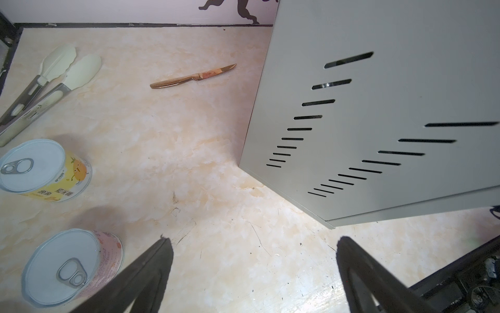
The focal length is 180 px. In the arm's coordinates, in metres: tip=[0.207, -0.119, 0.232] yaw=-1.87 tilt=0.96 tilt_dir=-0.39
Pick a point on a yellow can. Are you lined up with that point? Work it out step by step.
Yellow can: at (45, 171)
Spot straight below the gripper: (232, 249)
Error right in the image ≈ -0.264 m
Error up in the image ≈ 0.090 m
Image right, in the arm's axes = (cos(yaw), sin(yaw)) = (cos(-1.87), sin(-1.87)) = (-0.295, -0.956)
Image up, in the arm's axes = (-sin(yaw), cos(yaw)) = (0.956, -0.295)
Move = error right * image right + error up * image up = -0.264 * (-0.295, -0.956) + 0.090 * (0.956, -0.295) = (0.164, 0.226) m
Target = tip + move = (0.207, -0.119) + (0.164, 0.226) = (0.371, 0.107) m
Length of the move = sqrt(0.164^2 + 0.226^2) = 0.279 m
Lined up (within 0.02 m)? 0.279 >= 0.02, so no
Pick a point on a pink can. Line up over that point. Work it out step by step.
Pink can: at (70, 266)
Spot straight below the gripper: (232, 249)
Error right in the image ≈ -0.191 m
Error up in the image ≈ -0.015 m
Image right, in the arm's axes = (cos(yaw), sin(yaw)) = (cos(-1.87), sin(-1.87)) = (-0.295, -0.956)
Image up, in the arm's axes = (-sin(yaw), cos(yaw)) = (0.956, -0.295)
Move = error right * image right + error up * image up = -0.191 * (-0.295, -0.956) + (-0.015) * (0.956, -0.295) = (0.042, 0.187) m
Target = tip + move = (0.207, -0.119) + (0.042, 0.187) = (0.249, 0.068) m
Length of the move = sqrt(0.042^2 + 0.187^2) = 0.192 m
Lined up before the move (within 0.02 m)? 0.192 >= 0.02, so no
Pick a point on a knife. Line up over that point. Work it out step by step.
Knife: at (193, 77)
Spot straight below the gripper: (232, 249)
Error right in the image ≈ -0.113 m
Error up in the image ≈ 0.346 m
Image right, in the arm's axes = (cos(yaw), sin(yaw)) = (cos(-1.87), sin(-1.87)) = (-0.295, -0.956)
Image up, in the arm's axes = (-sin(yaw), cos(yaw)) = (0.956, -0.295)
Move = error right * image right + error up * image up = -0.113 * (-0.295, -0.956) + 0.346 * (0.956, -0.295) = (0.364, 0.006) m
Target = tip + move = (0.207, -0.119) + (0.364, 0.006) = (0.571, -0.113) m
Length of the move = sqrt(0.364^2 + 0.006^2) = 0.364 m
Lined up before the move (within 0.02 m)? 0.364 >= 0.02, so no
